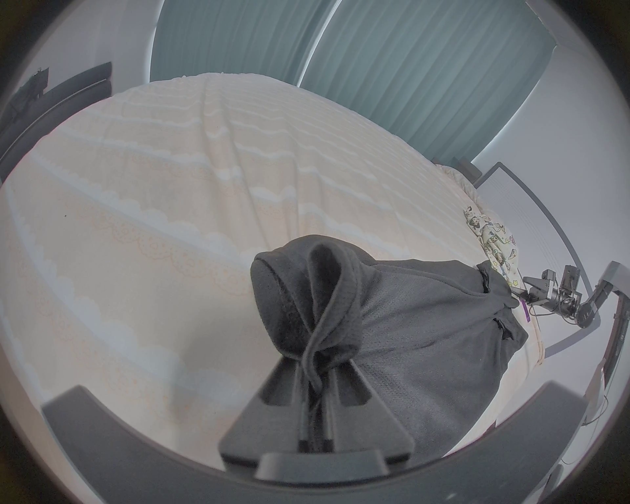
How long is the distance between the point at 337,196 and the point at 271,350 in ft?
0.58

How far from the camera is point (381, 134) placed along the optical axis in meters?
0.71

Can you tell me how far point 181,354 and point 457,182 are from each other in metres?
1.58

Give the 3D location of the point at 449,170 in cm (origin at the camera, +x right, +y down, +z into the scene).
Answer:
(111.1, -66.6, 107.7)

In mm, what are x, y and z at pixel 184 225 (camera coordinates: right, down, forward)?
(-94, -19, 105)

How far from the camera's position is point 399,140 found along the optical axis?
2.964 ft

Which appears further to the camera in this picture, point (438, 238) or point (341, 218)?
point (438, 238)

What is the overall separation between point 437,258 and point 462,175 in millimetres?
1364

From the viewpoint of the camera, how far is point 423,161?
31.35 inches

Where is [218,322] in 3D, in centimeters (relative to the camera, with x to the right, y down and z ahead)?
(-5.4, 3.9, 8.4)

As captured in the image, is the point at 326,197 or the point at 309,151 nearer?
the point at 326,197

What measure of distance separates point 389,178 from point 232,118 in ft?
1.06

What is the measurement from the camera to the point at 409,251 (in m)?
0.20

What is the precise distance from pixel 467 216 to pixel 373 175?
54.0cm

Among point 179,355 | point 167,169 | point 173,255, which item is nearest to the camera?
point 179,355

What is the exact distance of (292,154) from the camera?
221 mm

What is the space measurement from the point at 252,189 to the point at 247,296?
104 millimetres

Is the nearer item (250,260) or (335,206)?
(250,260)

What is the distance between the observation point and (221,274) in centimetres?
9.9

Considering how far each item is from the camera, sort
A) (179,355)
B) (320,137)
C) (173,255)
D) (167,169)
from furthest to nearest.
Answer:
1. (320,137)
2. (167,169)
3. (173,255)
4. (179,355)

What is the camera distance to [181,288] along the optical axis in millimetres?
84

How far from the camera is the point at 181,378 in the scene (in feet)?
0.20

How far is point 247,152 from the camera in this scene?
18.5 centimetres
